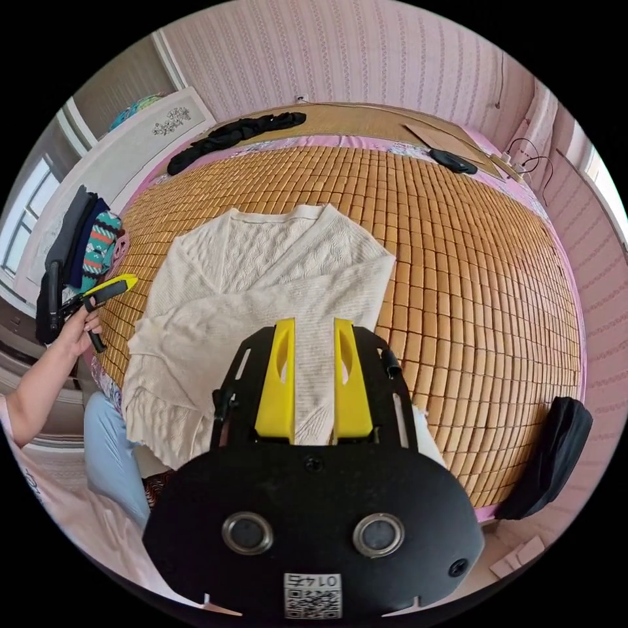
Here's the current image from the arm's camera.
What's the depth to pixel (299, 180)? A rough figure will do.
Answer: 34 cm
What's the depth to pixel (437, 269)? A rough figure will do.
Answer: 24 cm
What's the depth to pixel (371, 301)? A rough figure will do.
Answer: 23 cm
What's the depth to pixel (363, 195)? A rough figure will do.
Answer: 30 cm
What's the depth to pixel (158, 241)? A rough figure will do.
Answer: 36 cm
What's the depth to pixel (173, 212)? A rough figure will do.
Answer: 39 cm
